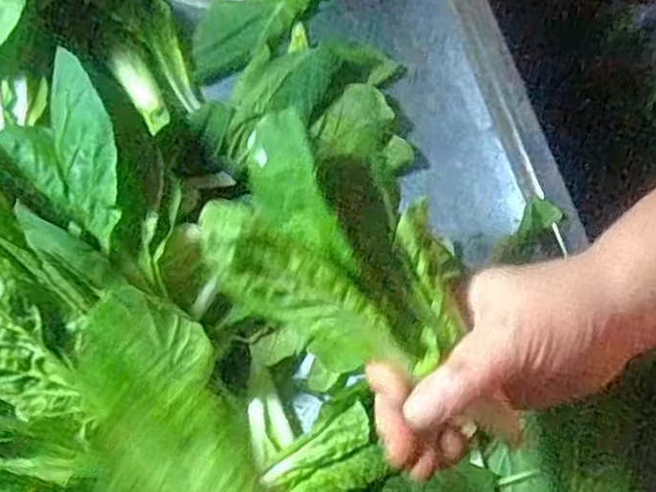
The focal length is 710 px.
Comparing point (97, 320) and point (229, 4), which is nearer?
point (97, 320)

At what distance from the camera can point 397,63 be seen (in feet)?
1.818

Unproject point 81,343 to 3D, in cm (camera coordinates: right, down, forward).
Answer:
(-13.5, 5.4, 39.2)

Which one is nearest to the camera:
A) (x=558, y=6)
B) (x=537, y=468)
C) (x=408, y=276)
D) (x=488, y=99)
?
(x=408, y=276)

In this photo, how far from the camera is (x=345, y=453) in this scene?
1.404 feet

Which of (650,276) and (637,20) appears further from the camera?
(637,20)

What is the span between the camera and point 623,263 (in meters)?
0.312

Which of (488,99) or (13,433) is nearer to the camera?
(13,433)

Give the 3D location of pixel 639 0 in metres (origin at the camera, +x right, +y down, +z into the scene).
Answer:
(0.347, -0.274, 0.793)

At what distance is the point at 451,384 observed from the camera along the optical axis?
293 mm

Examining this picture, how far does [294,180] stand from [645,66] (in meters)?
0.746

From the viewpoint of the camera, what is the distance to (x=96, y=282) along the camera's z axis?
1.253 ft

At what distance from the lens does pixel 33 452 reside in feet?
1.285

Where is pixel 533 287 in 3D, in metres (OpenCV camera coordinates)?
(0.091, 0.018, 0.316)

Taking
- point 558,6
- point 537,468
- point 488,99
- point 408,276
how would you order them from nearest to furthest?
point 408,276
point 537,468
point 488,99
point 558,6

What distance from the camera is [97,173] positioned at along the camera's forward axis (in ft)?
1.300

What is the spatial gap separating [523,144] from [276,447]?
10.65 inches

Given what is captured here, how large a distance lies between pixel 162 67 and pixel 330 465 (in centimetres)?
31.4

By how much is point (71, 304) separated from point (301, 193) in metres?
0.168

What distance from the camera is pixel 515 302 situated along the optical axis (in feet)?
1.017

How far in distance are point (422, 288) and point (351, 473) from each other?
0.169m

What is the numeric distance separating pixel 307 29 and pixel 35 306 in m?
0.310

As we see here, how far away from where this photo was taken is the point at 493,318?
0.308 meters
